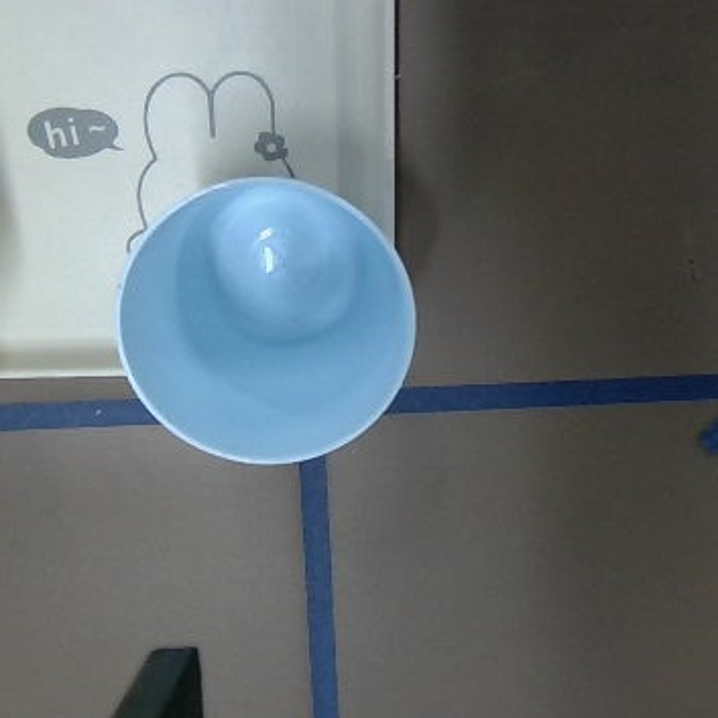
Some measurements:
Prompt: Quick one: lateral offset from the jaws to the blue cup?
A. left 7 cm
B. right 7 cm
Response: A.

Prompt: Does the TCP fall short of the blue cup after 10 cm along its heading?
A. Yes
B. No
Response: A.

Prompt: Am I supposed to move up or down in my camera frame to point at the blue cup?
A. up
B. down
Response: A.

